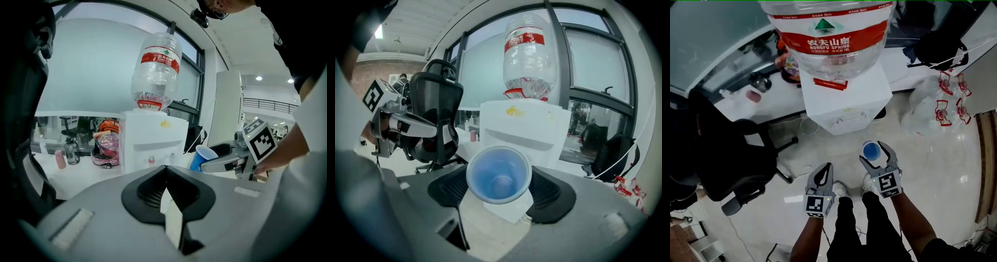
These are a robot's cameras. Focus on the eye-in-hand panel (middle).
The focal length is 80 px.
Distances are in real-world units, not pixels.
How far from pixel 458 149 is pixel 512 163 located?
1128 mm

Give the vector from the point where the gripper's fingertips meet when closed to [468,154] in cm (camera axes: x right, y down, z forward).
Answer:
(-37.0, 26.9, 80.6)

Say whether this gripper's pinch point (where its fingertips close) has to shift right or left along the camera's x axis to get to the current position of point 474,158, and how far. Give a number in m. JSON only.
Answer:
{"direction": "left", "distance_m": 0.021}

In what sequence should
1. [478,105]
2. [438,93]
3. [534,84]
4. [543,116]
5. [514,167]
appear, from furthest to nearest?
[478,105], [438,93], [534,84], [543,116], [514,167]

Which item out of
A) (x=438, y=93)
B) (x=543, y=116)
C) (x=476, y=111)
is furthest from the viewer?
(x=476, y=111)

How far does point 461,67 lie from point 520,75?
5.194 ft

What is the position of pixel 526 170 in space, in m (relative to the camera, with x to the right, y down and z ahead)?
(0.028, 0.041, 0.070)

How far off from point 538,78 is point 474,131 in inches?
34.61

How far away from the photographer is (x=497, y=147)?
0.310 feet

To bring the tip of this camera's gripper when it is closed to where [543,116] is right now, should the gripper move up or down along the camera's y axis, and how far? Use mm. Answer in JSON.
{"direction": "up", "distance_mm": 85}

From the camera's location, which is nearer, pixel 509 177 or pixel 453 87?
pixel 509 177

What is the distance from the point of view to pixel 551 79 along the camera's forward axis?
21.8cm

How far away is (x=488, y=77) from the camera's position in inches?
36.31

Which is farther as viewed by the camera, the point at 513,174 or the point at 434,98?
the point at 434,98

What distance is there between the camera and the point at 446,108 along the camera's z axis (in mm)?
577

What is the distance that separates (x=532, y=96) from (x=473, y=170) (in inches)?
11.84

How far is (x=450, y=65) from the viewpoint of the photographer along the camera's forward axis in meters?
0.441

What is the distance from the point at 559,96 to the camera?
530 millimetres

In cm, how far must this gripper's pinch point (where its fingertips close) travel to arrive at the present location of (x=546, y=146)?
16.5

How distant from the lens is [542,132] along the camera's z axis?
7.21 inches

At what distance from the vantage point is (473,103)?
46.10 inches

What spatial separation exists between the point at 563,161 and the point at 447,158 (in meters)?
1.131

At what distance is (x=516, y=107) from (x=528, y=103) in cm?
3.3

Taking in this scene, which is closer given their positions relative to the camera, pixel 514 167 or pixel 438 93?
pixel 514 167

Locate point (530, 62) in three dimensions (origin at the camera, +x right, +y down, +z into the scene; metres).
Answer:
(0.107, -0.219, 0.198)

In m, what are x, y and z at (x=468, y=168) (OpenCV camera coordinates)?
(-0.032, 0.041, 0.074)

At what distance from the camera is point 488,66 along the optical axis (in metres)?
0.890
